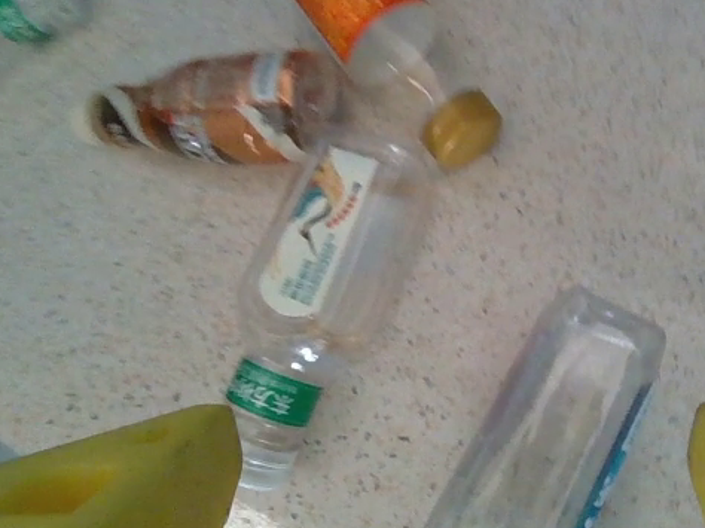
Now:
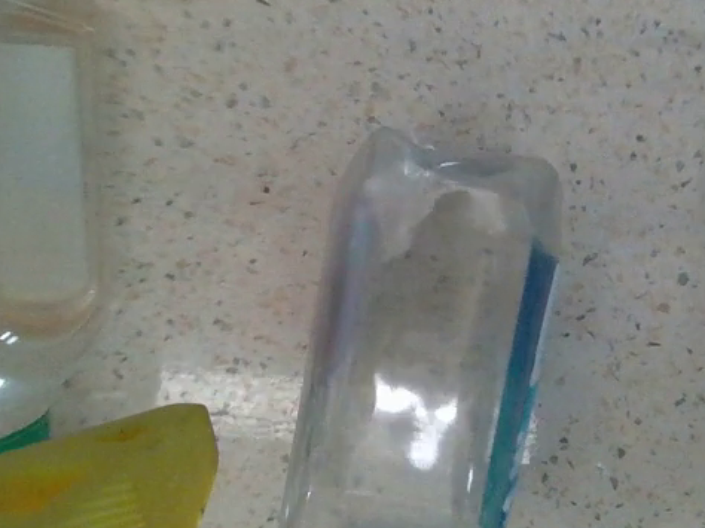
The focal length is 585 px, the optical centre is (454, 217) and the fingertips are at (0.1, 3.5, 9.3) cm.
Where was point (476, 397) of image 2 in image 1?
[573, 492]
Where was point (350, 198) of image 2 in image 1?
[538, 328]
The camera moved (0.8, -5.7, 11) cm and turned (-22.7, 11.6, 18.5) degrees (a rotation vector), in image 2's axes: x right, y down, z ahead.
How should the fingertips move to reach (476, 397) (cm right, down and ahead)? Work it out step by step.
In image 1: (573, 492)
Lens distortion: small
Without the rotation = (573, 492) rotated by (22.7, -11.6, -18.5) degrees = (485, 214)
Shift in y = 214 − 397 = -183 px
Pixels from centre = 214 − 217 = -3 px
Depth = (focal length × move down − pixels from centre × move ahead) ÷ shift = (585 × (-5.7) − (-3) × 11) ÷ (-183) = (-3334.5 − (-33)) ÷ (-183) = -3301.5 ÷ (-183) = 18.0 cm
Right of the camera = (x − centre x) × depth ÷ focal length = (476 − 454) × 18.0 ÷ 585 = 0.7 cm
Down from the camera = (y − centre y) × depth ÷ focal length = (397 − 217) × 18.0 ÷ 585 = 5.5 cm
Offset = (right, down, depth) − fingertips = (0.7, 5.5, 18.0) − (0.1, 3.5, 9.3) = (0.6, 2.0, 8.7) cm
If I closed now, would that point be between the fingertips? no
